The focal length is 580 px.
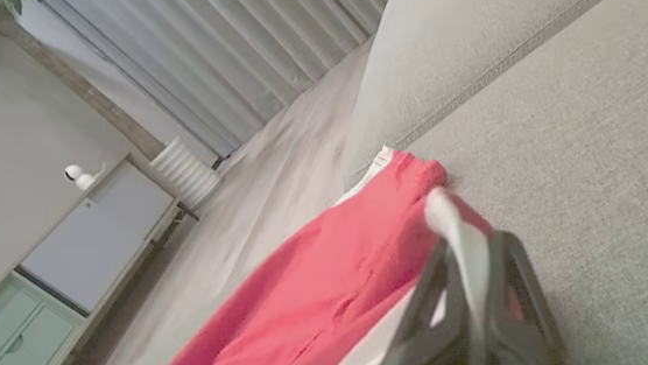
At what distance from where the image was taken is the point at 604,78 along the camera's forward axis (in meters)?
0.290

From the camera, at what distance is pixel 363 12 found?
372.6cm

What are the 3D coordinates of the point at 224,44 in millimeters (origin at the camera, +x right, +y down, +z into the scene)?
(-611, -882, 4018)

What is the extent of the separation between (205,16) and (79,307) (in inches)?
83.10

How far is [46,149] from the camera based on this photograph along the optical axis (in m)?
3.306

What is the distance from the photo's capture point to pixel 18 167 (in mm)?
3144

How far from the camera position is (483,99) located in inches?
16.37

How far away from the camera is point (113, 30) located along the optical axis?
4.120 m

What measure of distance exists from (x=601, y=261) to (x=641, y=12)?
0.659 ft

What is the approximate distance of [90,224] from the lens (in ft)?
9.169

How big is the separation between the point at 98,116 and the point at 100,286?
136.0 cm

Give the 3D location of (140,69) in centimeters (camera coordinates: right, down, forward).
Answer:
(-116.0, -73.5, 420.9)

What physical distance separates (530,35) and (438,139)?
0.244m

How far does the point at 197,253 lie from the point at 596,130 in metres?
2.551

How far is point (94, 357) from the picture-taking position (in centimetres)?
265.4

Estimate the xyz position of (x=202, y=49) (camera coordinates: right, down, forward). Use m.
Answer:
(-0.753, -0.854, 4.064)

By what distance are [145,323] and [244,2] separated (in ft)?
7.172

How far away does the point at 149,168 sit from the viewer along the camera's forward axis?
10.732ft
